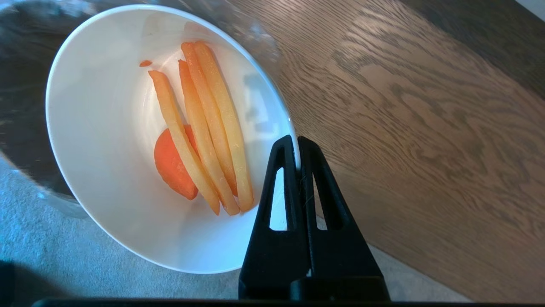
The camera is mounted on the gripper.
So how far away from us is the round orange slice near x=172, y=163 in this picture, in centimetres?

15.7

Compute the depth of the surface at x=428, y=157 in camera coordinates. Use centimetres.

54.8

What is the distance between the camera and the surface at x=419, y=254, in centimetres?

63.9

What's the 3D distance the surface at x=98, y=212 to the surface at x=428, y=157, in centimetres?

57.1

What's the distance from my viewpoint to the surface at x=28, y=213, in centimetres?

68.2

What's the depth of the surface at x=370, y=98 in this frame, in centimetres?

51.4

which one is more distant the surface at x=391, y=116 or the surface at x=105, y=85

surface at x=391, y=116

